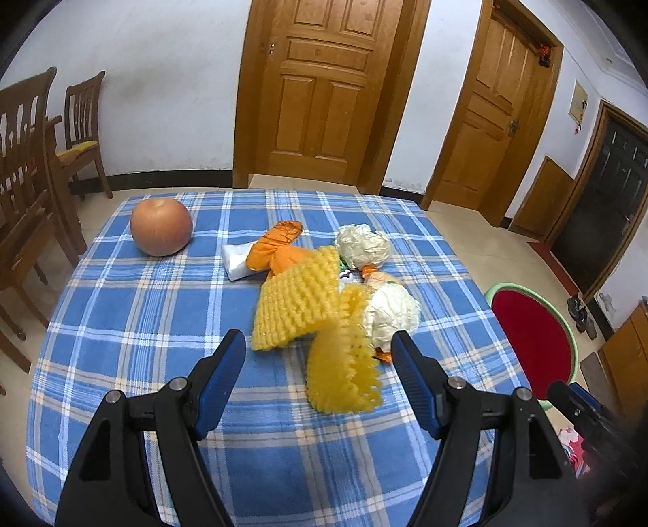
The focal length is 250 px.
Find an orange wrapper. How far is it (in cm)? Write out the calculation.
Pixel: (278, 243)
Edge pixels: (250, 269), (300, 234)
Apparent size = √((300 - 250)² + (269 - 234)²) = 61 px
Actual size ≈ 5.6 cm
Distance from the camera = focal length · actual size / apparent size = 250 · 5.6 / 61 = 23.0 cm
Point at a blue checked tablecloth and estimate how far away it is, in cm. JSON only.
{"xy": [142, 316], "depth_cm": 19.2}
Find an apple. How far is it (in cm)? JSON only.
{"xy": [161, 226], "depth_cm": 22.1}
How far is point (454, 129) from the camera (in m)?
1.314
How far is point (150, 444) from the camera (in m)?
0.115
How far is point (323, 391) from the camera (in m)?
0.143
